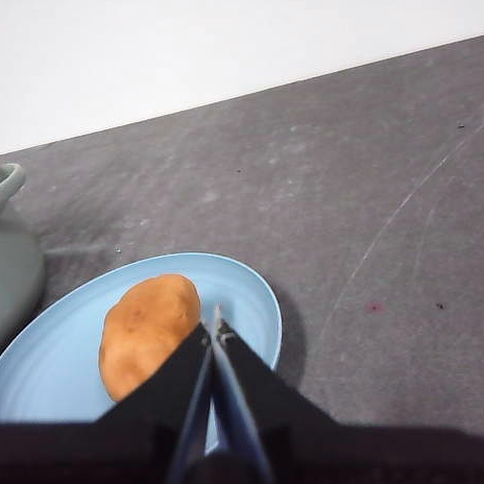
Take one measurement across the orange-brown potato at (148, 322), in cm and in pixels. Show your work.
Real size ~ 7.8 cm
Endpoints: (101, 374), (188, 280)
Size in the image = sqrt((188 - 101)**2 + (374 - 280)**2) = 128 px
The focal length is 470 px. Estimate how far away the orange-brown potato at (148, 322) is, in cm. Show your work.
Distance from the camera = focal length * real size / size in the image = 470 * 7.8 / 128 = 28.6 cm
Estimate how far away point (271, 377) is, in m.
0.096
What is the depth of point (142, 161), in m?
0.657
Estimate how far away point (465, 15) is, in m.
0.633
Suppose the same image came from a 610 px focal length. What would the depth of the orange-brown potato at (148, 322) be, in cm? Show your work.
Distance from the camera = focal length * real size / size in the image = 610 * 7.8 / 128 = 37.2 cm
